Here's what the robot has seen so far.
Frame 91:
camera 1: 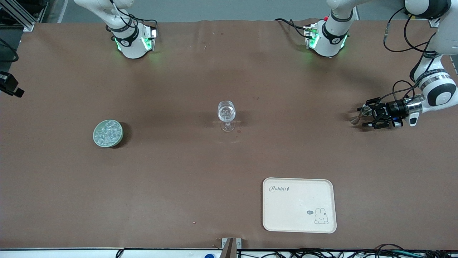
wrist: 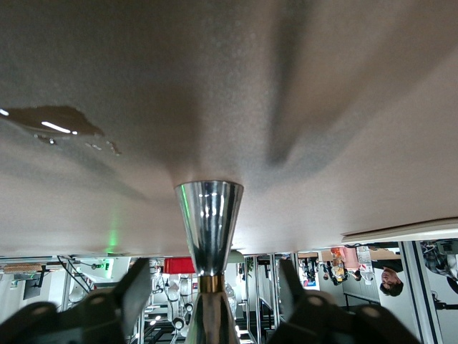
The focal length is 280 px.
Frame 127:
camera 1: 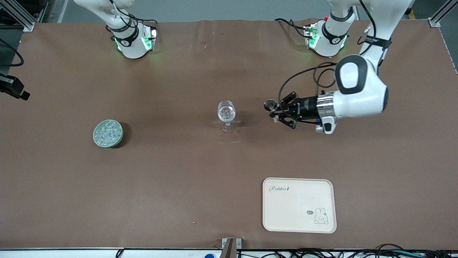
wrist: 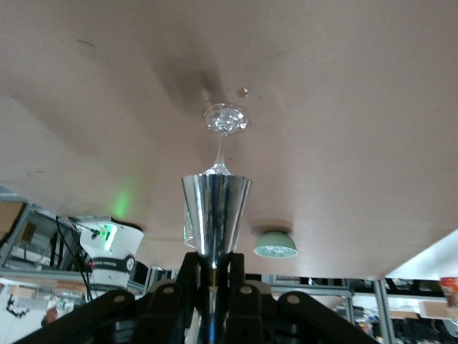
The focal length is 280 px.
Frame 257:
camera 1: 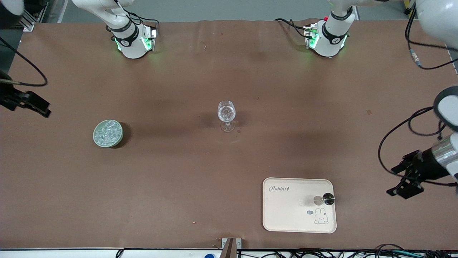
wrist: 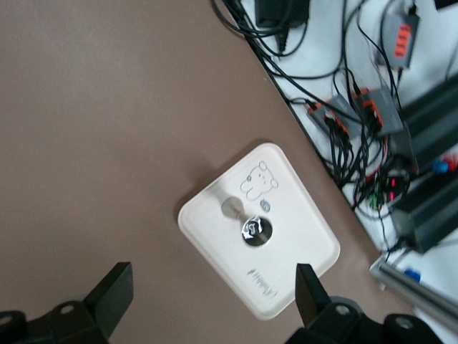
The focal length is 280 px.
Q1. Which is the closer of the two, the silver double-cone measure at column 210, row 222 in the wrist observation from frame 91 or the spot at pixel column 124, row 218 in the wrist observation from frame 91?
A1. silver double-cone measure at column 210, row 222 in the wrist observation from frame 91

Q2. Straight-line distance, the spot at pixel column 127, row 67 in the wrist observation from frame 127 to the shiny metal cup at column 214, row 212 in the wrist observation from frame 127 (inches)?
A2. 11.5

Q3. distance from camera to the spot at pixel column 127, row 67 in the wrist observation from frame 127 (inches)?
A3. 14.0

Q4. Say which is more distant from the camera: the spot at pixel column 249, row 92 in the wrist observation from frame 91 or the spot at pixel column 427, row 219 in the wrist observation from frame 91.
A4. spot at pixel column 427, row 219 in the wrist observation from frame 91

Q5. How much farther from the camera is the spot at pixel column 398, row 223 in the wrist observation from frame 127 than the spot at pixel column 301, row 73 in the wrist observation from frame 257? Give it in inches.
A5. 9.8

